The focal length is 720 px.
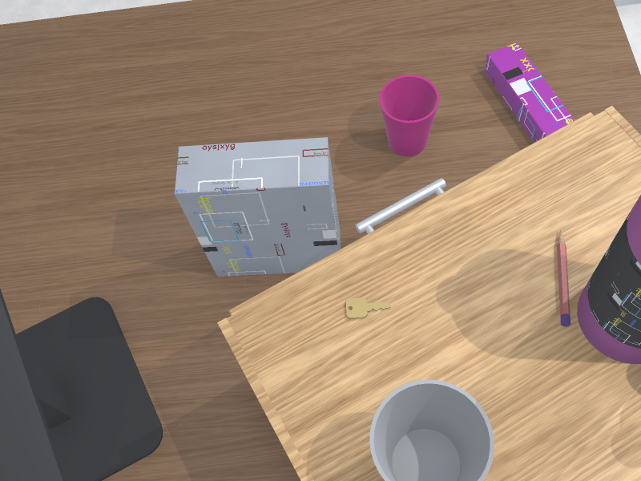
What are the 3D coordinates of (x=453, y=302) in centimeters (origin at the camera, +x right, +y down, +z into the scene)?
(12.2, 5.7, 66.6)

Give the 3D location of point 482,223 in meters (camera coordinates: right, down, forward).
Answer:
(0.157, -0.017, 0.700)

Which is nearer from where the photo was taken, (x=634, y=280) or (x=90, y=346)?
(x=634, y=280)

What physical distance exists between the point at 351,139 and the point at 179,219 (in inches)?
10.29

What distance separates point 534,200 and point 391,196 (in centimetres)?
28.3

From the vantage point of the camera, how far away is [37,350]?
897 millimetres

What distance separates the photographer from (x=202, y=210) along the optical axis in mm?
778

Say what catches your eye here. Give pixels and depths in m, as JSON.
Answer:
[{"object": "pencil", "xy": [563, 282], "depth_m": 0.657}, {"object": "cup", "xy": [409, 107], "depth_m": 0.980}, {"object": "box", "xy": [260, 204], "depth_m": 0.767}]

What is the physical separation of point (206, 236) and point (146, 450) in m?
0.256

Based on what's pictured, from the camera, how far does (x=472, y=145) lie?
990 millimetres

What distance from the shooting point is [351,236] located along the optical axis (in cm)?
94.3

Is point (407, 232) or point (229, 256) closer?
point (407, 232)

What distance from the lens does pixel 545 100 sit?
38.05 inches

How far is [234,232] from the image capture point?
82.5 centimetres

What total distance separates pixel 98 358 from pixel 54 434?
3.92 inches

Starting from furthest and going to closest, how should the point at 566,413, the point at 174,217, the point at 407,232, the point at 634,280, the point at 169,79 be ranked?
the point at 169,79, the point at 174,217, the point at 407,232, the point at 566,413, the point at 634,280

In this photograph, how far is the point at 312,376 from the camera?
2.119ft

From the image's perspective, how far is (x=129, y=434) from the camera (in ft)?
2.753
